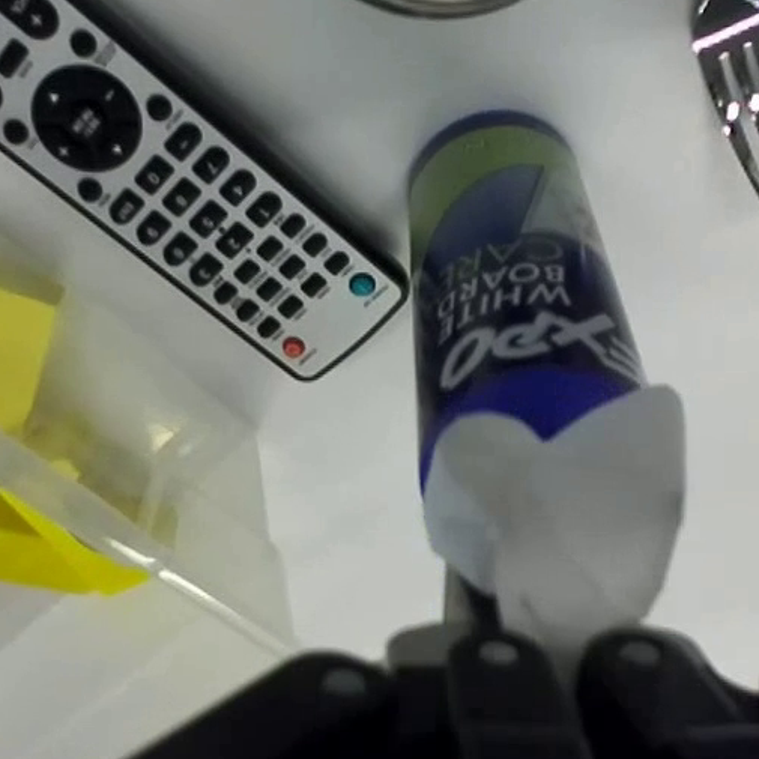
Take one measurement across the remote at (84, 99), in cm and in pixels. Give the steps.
Actual size ≈ 4.8 cm
Edge pixels: (29, 170), (133, 38)
Apparent size = √((133 - 29)² + (170 - 38)²) = 168 px
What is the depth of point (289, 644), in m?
0.301
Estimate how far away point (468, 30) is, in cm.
29.8
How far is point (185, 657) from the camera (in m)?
0.462
